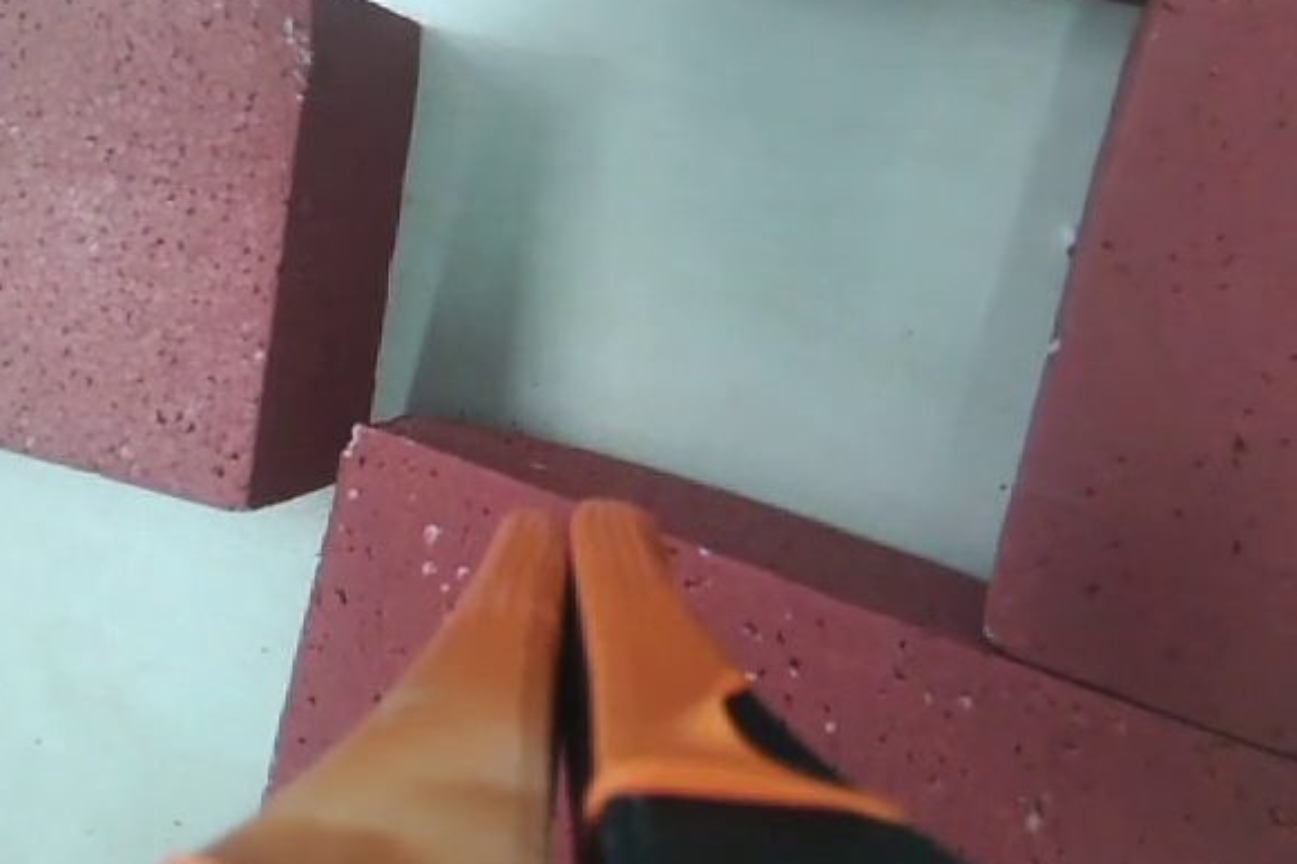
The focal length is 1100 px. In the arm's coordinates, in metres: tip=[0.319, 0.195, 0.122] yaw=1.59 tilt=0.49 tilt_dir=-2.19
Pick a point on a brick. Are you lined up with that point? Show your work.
Brick: pixel (139, 155)
Going straight down, the gripper lands at: (804, 407)
Offset right in the image ≈ -0.142 m
Offset up in the image ≈ 0.052 m
Image right, in the arm's axes = (cos(yaw), sin(yaw)) = (cos(1.59), sin(1.59)) = (-0.019, 1.000)
Image up, in the arm's axes = (-sin(yaw), cos(yaw)) = (-1.000, -0.019)
Move = offset right × image right + offset up × image up = -0.142 × (-0.019, 1.000) + 0.052 × (-1.000, -0.019) = (-0.049, -0.143) m
New position = tip + move = (0.319, 0.195) + (-0.049, -0.143) = (0.270, 0.052) m
Distance to move = √((-0.049)² + (-0.143)²) = 0.151 m
Lined up (within 0.02 m)? 0.151 ≥ 0.02, so no
